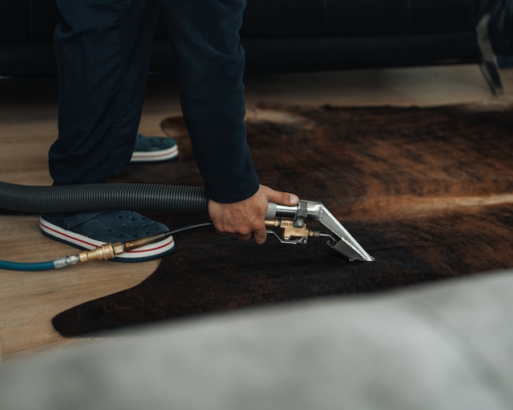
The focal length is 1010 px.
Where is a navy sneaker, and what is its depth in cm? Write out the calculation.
Location: (107, 231)
Edges: (39, 222), (174, 241)
Size in pixels = sqrt((174 - 39)**2 + (241 - 222)**2) = 136 px
True size ~ 26.5 cm
Distance = focal length * true size / size in pixels = 1010 * 26.5 / 136 = 196.8 cm
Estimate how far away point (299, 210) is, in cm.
185.9
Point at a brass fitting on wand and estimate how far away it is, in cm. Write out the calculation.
Location: (118, 248)
Edges: (78, 258), (167, 235)
Size in pixels = sqrt((167 - 78)**2 + (258 - 235)**2) = 92 px
True size ~ 17.1 cm
Distance = focal length * true size / size in pixels = 1010 * 17.1 / 92 = 187.7 cm
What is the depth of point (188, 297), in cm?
182.6
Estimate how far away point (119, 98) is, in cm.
187.8
